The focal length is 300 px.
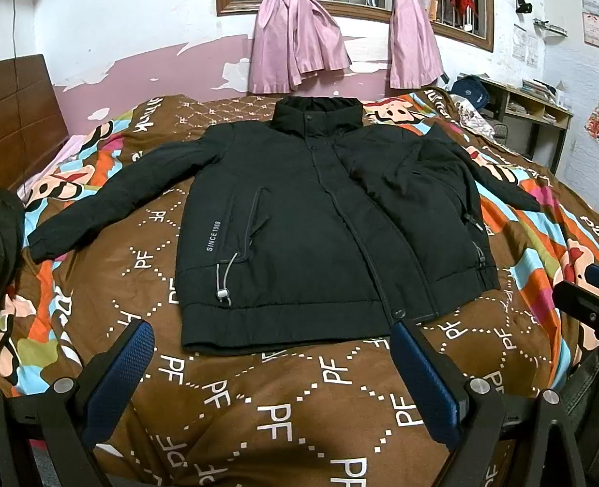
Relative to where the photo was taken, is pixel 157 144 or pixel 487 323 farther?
pixel 157 144

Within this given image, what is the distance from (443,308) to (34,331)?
0.519m

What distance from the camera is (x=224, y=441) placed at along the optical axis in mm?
178

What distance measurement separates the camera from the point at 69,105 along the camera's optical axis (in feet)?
3.336

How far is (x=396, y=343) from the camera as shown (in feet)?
0.345

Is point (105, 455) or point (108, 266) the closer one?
point (105, 455)

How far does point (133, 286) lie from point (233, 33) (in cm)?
130.4

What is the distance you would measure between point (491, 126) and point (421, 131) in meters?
0.536

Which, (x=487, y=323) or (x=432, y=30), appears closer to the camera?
(x=487, y=323)

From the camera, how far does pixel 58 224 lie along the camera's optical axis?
1.295 feet

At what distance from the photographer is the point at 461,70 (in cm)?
143.4

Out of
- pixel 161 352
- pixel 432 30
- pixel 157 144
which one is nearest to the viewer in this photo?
pixel 161 352

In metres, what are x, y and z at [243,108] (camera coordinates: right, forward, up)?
(-0.216, 1.086, 0.543)

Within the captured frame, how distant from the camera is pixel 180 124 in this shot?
0.883 meters

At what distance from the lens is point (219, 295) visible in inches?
9.91

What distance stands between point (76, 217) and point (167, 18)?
114.3cm

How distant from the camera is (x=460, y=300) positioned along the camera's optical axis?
0.302 metres

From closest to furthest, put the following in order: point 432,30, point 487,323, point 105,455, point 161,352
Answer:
point 105,455, point 161,352, point 487,323, point 432,30

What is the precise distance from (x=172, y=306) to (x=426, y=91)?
1.589m

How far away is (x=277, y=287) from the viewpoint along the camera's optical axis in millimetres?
270

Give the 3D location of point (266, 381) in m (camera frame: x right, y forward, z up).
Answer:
(-0.024, 0.214, -0.109)

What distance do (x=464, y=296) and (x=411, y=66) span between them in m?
1.478

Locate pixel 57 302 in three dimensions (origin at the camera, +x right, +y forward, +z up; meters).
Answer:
(-0.309, 0.281, -0.080)
